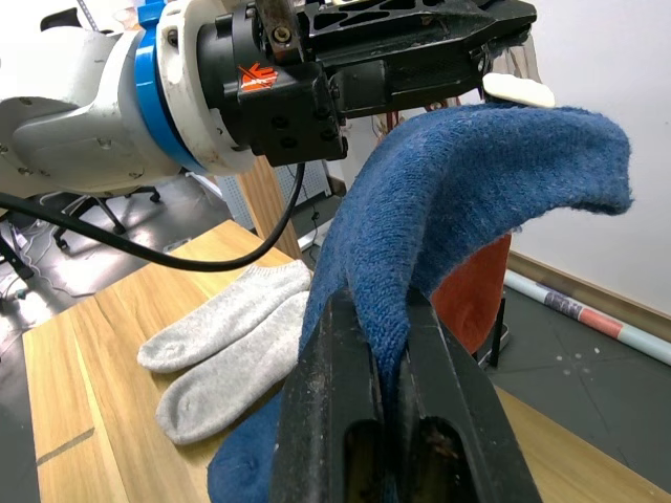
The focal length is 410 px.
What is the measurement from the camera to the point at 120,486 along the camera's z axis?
12.19 inches

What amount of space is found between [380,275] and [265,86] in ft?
0.284

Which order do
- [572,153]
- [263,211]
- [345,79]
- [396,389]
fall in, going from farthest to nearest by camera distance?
[263,211]
[345,79]
[572,153]
[396,389]

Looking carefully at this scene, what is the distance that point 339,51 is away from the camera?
0.455ft

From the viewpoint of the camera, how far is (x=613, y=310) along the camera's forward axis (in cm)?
104.8

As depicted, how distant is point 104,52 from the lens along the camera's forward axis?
16.1 centimetres

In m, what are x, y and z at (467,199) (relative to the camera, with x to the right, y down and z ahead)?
(0.031, -0.011, 0.096)

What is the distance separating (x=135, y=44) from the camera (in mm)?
153

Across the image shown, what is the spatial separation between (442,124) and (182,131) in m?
0.099

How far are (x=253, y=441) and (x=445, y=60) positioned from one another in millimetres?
279

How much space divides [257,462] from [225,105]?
243 millimetres

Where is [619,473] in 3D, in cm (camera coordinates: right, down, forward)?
(16.9, 13.5, 24.1)

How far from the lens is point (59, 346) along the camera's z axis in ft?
1.544

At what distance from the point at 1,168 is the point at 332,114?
5.47 inches

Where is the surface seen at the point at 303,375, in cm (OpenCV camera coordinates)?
(-0.5, 2.0, 6.5)

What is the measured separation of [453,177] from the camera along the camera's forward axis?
93 millimetres

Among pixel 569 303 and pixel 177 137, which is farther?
pixel 569 303

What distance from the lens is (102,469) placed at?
325 mm

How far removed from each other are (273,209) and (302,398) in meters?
0.491

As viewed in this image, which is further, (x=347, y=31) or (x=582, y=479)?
(x=582, y=479)

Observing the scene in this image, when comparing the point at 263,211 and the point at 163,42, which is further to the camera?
the point at 263,211

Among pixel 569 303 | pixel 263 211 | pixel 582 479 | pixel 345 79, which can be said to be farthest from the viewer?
pixel 569 303

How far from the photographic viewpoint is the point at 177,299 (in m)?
0.499
